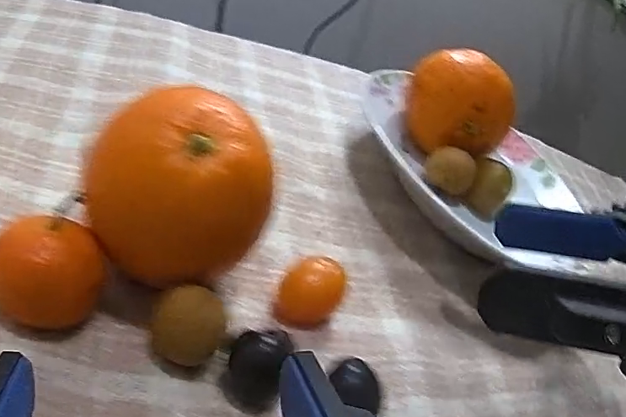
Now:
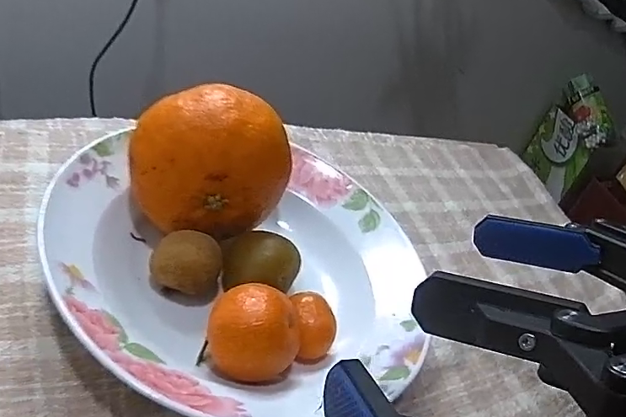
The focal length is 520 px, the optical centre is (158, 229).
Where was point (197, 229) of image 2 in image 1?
[456, 146]
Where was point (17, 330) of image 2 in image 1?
[333, 184]
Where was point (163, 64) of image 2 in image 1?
[361, 47]
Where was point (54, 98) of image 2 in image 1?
hidden
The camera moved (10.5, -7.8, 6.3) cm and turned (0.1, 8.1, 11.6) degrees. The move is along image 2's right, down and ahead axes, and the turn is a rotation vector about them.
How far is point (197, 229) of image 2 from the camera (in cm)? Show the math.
Match in image 1: (456, 146)
Lens distortion: too large to triangulate
Depth by eye ≈ 22.4 cm
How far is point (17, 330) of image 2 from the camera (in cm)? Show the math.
Match in image 1: (333, 184)
Lens distortion: too large to triangulate
Depth by eye ≈ 20.4 cm
